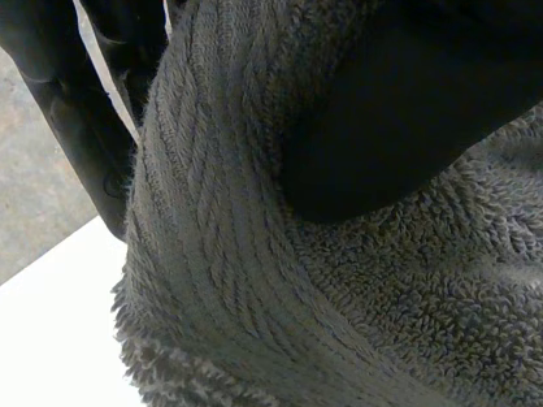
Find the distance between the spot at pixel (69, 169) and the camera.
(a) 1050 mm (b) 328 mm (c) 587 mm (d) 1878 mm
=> c
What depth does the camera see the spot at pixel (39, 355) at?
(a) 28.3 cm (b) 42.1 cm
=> b
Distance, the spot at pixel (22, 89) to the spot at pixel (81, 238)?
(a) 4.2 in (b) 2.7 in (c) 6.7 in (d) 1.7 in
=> c
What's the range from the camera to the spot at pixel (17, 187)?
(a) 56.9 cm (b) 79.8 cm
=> a
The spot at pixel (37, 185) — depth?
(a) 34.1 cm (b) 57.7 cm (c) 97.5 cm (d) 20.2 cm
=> b
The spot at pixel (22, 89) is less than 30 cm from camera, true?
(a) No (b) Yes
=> a
